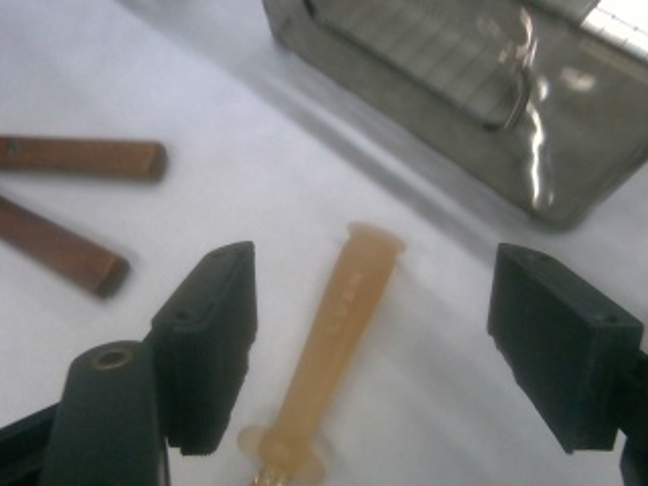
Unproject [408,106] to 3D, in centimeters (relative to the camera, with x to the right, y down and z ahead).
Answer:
(3.0, -4.9, 15.6)

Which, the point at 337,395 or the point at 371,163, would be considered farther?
the point at 371,163

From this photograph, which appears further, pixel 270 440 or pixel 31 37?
pixel 31 37

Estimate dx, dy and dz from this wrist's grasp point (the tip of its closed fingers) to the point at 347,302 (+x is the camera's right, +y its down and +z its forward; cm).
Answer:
(-0.4, 1.2, 2.4)

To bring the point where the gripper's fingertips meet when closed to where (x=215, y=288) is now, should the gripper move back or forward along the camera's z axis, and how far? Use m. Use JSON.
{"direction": "back", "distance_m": 0.033}

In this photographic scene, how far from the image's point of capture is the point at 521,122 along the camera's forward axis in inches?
4.75

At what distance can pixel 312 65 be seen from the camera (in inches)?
7.38

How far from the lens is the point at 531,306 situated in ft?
0.273

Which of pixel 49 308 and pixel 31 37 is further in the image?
pixel 31 37

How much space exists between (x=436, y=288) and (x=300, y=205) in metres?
0.059

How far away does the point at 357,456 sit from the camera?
5.30 inches

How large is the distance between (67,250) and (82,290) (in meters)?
0.016

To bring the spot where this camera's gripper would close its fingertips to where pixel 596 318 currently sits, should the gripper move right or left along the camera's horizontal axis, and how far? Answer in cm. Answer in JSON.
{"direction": "right", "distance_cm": 3.1}

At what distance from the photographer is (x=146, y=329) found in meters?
0.157

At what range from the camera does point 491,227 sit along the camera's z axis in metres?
0.156

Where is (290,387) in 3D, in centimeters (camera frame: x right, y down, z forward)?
(-1.0, 4.5, 13.7)

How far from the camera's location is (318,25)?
0.520 ft

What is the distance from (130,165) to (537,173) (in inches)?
5.71

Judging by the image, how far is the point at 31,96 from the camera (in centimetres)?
20.3

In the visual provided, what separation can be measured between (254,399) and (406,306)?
0.193 ft

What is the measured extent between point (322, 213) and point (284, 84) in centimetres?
6.4

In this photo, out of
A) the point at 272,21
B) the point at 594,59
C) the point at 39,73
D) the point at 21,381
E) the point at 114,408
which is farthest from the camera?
the point at 39,73

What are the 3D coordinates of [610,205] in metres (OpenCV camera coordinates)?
(0.102, -0.013, 0.154)

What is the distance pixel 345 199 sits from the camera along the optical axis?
0.166 meters

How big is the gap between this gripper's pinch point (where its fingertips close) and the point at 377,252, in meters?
0.029

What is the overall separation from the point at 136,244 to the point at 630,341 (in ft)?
0.519

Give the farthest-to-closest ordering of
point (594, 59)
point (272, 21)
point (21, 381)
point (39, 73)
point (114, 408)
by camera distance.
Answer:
point (39, 73) > point (272, 21) > point (21, 381) > point (594, 59) > point (114, 408)
